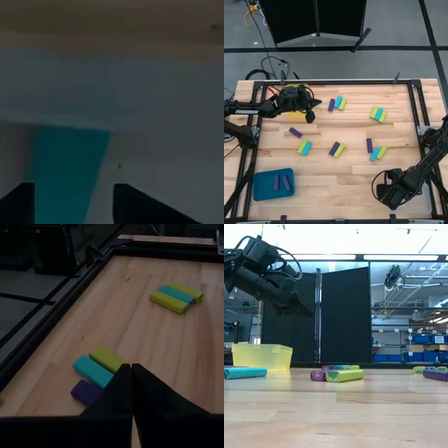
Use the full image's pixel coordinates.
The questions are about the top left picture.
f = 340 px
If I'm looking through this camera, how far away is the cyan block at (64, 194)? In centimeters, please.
13.5 centimeters
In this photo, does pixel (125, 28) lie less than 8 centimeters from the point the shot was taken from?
No
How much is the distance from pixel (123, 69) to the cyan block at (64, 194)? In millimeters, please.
55 millimeters
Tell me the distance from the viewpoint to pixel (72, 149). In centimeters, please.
12.7 centimeters
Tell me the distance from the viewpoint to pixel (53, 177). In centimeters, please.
13.0 centimeters
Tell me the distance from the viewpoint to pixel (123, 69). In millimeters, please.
117 millimeters
